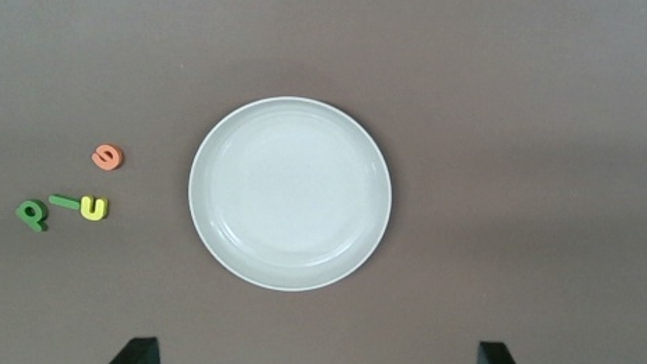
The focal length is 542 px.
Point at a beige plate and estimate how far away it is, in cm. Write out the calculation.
Location: (288, 194)
Edges: (188, 193), (392, 193)
Size in pixels = 392 - 188 = 204 px
Physical size ≈ 20.1 cm
Depth = focal length * physical size / size in pixels = 542 * 20.1 / 204 = 53.4 cm
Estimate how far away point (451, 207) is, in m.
0.560
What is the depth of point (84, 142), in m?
0.544
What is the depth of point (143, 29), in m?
0.519
